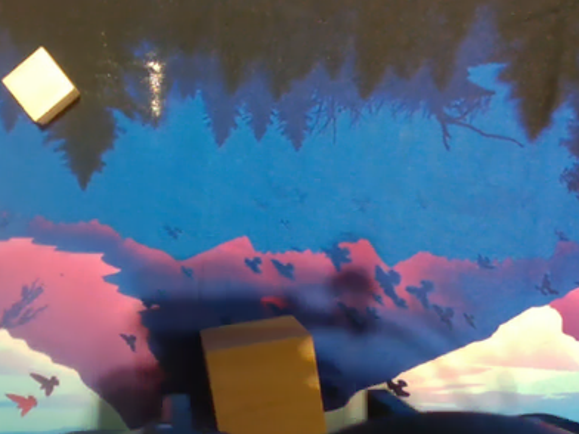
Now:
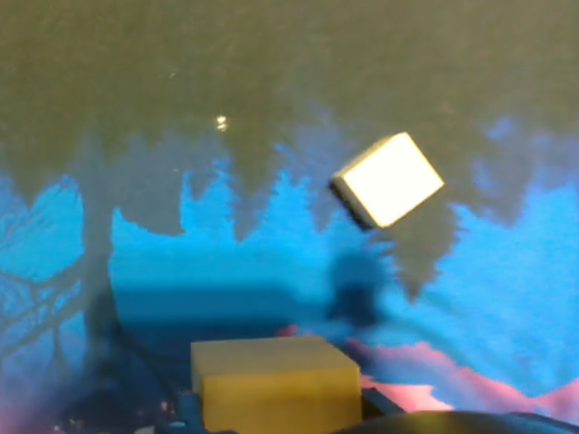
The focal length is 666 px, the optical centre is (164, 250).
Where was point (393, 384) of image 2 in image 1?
[73, 253]
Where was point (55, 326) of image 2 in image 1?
out of view
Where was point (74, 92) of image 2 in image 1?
out of view
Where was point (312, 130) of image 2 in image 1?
out of view
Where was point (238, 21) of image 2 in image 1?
out of view
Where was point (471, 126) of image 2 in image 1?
[121, 46]
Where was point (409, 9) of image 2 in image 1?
out of view
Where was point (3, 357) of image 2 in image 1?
out of view
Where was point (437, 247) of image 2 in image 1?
[101, 143]
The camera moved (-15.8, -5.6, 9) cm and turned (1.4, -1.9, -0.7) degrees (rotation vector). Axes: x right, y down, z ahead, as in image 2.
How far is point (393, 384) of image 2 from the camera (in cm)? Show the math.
Same point in image 1: (73, 253)
Lens distortion: small
Without the rotation = (73, 253) rotated by (-1.4, 1.9, 0.7) degrees = (95, 268)
Shift in x = 95 - 393 = -298 px
Pixels from centre = 95 - 164 = -69 px
Depth = (focal length · move right - pixels from centre · move ahead) / shift = (666 · (-15.8) - (-69) · 9) / (-298) = (-10522.8 - (-621)) / (-298) = -9901.8 / (-298) = 33.2 cm
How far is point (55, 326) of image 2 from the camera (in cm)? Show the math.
Same point in image 1: out of view, so can't triangulate
Depth by eye ≈ 33.5 cm
